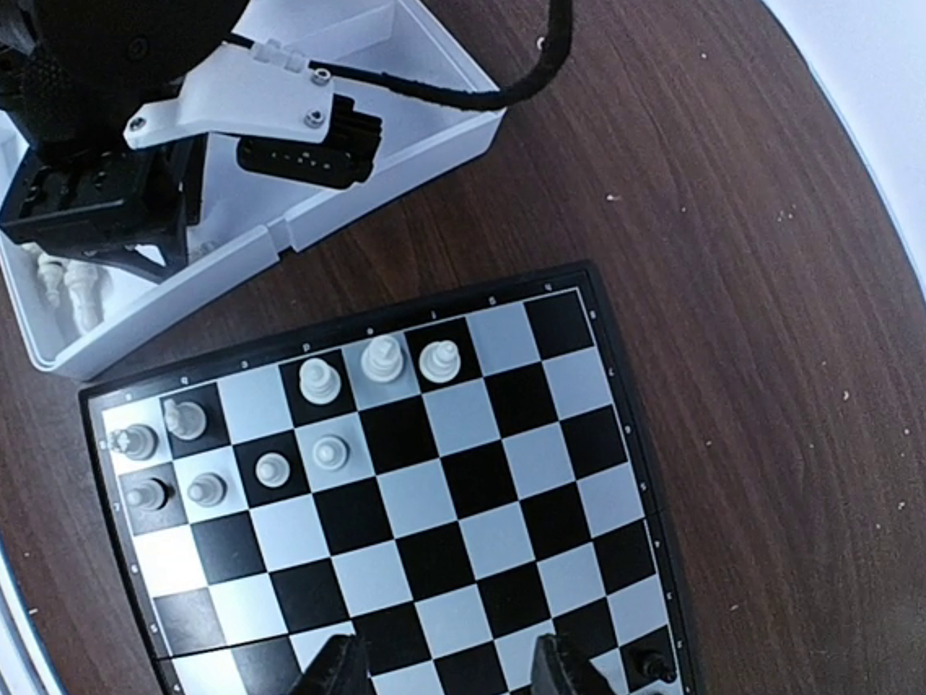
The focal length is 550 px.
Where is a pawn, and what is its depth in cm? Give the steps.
Location: (319, 380)
Edge pixels: (320, 358), (320, 404)
Size in pixels = 404 - 358 = 46 px
Physical size ≈ 2.1 cm
Depth = focal length · physical size / size in pixels = 550 · 2.1 / 46 = 25.1 cm
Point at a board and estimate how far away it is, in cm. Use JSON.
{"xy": [489, 520], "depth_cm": 26.0}
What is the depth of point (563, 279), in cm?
28.6
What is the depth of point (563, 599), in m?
0.258
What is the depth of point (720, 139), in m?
0.341
